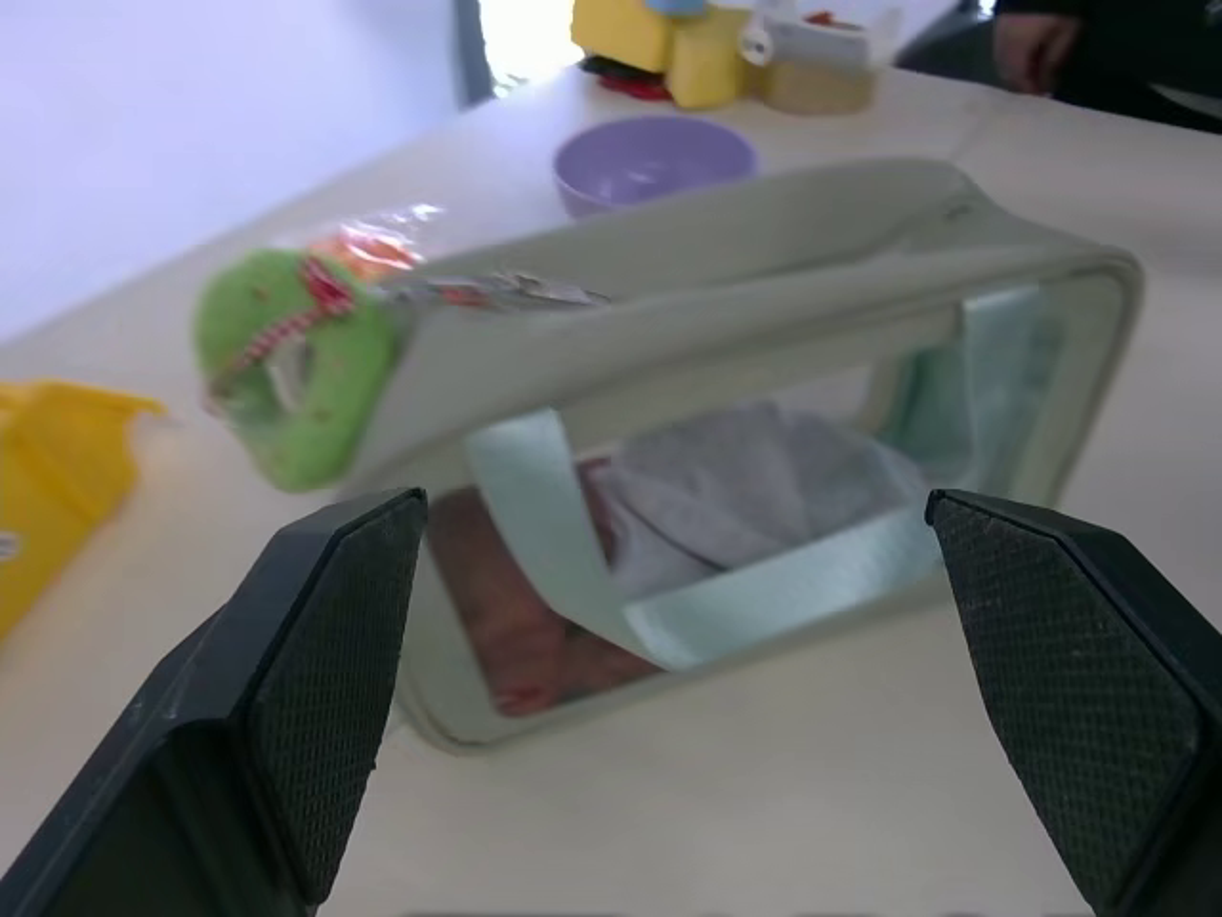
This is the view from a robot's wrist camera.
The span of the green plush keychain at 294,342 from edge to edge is 5.7 centimetres.
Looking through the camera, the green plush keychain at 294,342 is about 21.4 centimetres away.
